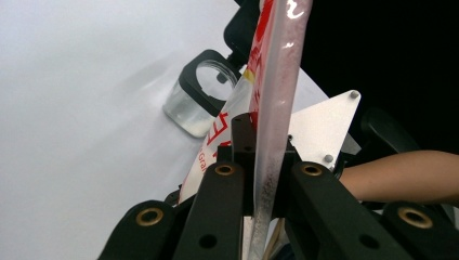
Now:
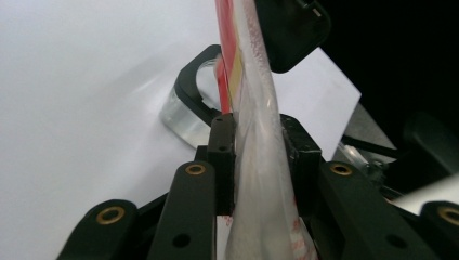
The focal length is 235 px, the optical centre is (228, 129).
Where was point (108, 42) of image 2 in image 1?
[118, 49]
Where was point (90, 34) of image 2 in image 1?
[103, 42]
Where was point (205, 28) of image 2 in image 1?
[196, 41]
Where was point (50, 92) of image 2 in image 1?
[73, 87]
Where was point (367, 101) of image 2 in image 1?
hidden
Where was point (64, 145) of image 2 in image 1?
[85, 130]
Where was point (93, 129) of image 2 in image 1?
[108, 118]
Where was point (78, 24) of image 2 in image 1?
[93, 34]
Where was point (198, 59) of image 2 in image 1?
[197, 59]
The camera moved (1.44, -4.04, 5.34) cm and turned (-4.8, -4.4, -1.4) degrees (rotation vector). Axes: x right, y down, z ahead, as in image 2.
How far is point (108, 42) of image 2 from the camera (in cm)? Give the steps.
Same point in image 1: (118, 49)
Lens distortion: small
With the camera's turn undone = (118, 49) rotated by (4.8, 4.4, 1.4) degrees = (138, 27)
Shift in x = 138 − 108 = 30 px
Pixels from centre = 138 − 228 = -90 px
Depth = (focal length × move right − pixels from centre × move ahead) ÷ shift = (235 × 1.44 − (-90) × 5.34) ÷ 30 = (338.4 − (-480.6)) ÷ 30 = 819 ÷ 30 = 27.3 cm
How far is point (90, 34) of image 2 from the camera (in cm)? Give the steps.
Same point in image 1: (103, 42)
Lens distortion: small
With the camera's turn undone = (103, 42) rotated by (4.8, 4.4, 1.4) degrees = (124, 20)
Shift in x = 124 − 90 = 34 px
Pixels from centre = 124 − 228 = -104 px
Depth = (focal length × move right − pixels from centre × move ahead) ÷ shift = (235 × 1.44 − (-104) × 5.34) ÷ 34 = (338.4 − (-555.36)) ÷ 34 = 893.76 ÷ 34 = 26.3 cm
